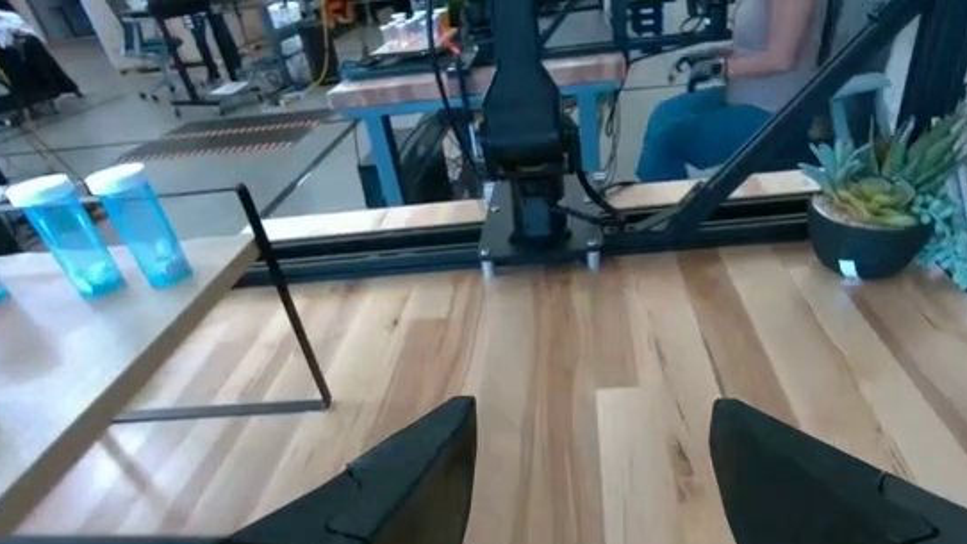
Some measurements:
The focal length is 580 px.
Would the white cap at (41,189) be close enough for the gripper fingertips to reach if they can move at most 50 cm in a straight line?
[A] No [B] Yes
B

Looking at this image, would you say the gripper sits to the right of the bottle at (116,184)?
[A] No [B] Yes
B

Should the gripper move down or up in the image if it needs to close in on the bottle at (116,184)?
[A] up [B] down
A

